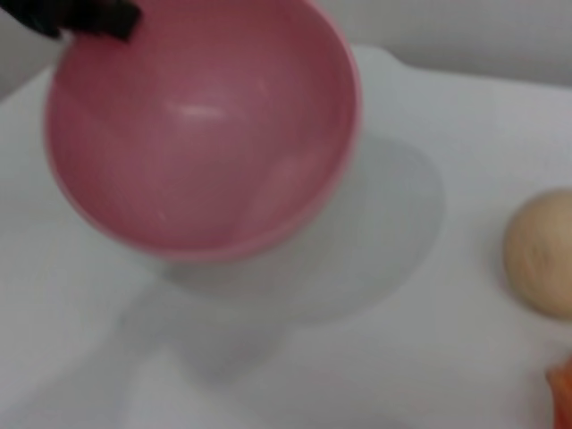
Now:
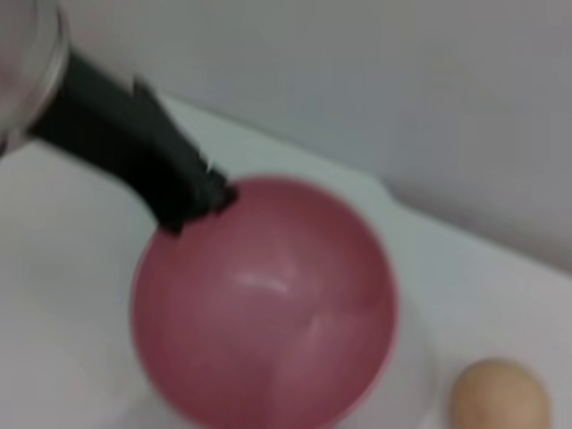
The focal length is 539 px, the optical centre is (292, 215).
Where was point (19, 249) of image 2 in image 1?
[11, 201]
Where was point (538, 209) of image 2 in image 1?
out of view
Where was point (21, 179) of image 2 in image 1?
[6, 134]
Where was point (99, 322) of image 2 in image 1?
[102, 256]
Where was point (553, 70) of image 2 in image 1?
out of view
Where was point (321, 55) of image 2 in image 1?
out of view
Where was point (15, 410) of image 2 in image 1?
[22, 360]
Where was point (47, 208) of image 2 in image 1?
[36, 156]
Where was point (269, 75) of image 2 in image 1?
out of view
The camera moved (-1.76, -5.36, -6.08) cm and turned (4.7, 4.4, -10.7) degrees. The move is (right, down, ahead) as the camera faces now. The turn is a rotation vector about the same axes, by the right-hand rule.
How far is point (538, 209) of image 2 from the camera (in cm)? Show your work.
In image 1: out of view, so can't triangulate
Depth by eye: about 46.9 cm
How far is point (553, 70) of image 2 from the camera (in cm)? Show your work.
In image 1: out of view, so can't triangulate
Depth by eye: about 39.2 cm
